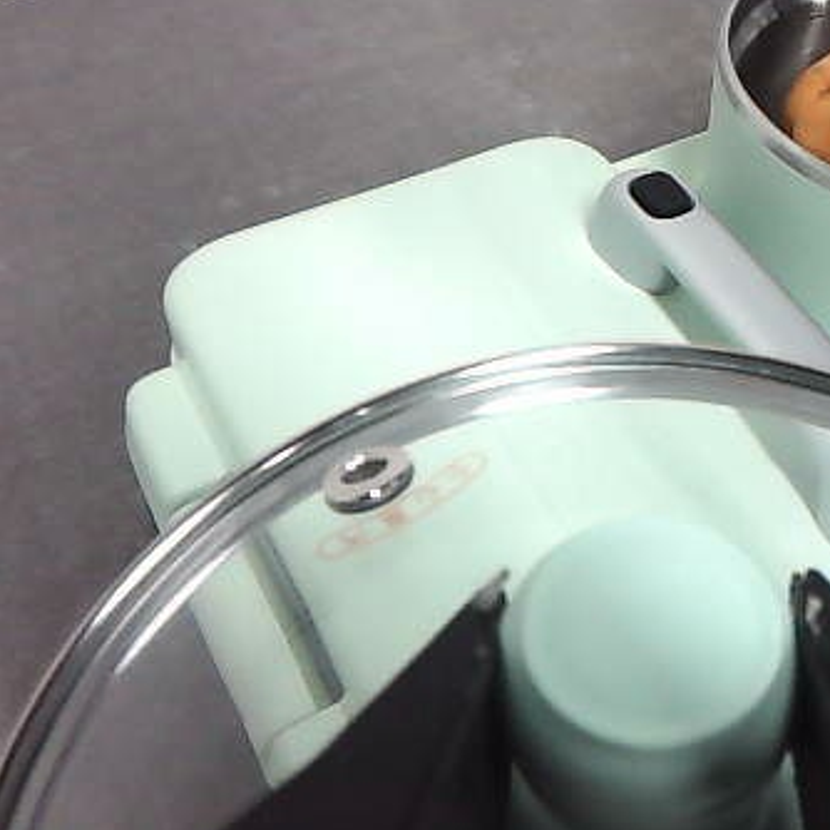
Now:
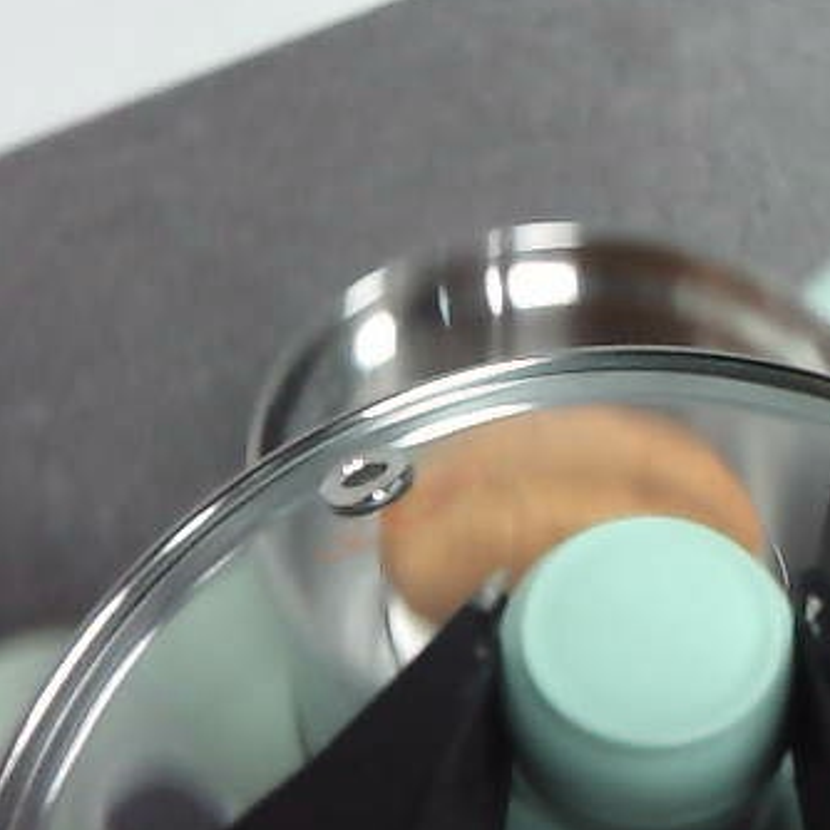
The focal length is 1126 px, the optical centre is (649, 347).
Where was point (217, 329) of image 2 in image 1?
[638, 30]
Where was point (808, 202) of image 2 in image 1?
out of view
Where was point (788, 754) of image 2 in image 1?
on the gripper
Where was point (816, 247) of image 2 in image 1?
out of view
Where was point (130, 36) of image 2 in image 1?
out of view
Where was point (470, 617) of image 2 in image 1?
on the gripper
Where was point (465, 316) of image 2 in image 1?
out of view
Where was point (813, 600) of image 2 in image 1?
on the gripper
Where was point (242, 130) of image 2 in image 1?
out of view
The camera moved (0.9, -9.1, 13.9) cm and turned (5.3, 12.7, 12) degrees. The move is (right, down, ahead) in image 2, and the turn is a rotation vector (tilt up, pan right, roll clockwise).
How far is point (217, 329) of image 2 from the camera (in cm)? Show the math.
In image 1: (638, 30)
Lens distortion: small
Without the rotation = (638, 30) rotated by (-5.3, -12.7, -12) degrees = (332, 167)
Disparity in y = 167 - 329 = -162 px
Pixels from centre = 167 - 347 = -180 px
Depth = (focal length * move down - pixels from centre * move ahead) / disparity = (1126 * (-9.1) - (-180) * 13.9) / (-162) = (-10246.6 - (-2502)) / (-162) = -7744.6 / (-162) = 47.8 cm
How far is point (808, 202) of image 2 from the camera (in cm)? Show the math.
In image 1: out of view, so can't triangulate
Depth ≈ 59.5 cm
